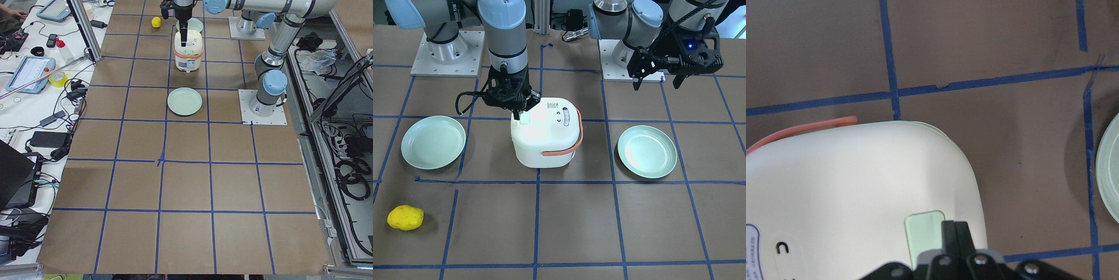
Relative to the camera, the button @ x=924, y=233 sits at a depth of 17.4cm.
The button @ x=924, y=233 and point x=942, y=210 are 1.8cm apart.
The estimated depth of point x=993, y=128 from the camera is 34.9cm.
The depth of point x=948, y=101 is 34.7cm.
The straight-line distance between point x=915, y=97 and point x=948, y=101 is 4.3cm.
Looking through the camera, point x=819, y=35 is about 34.0cm away.
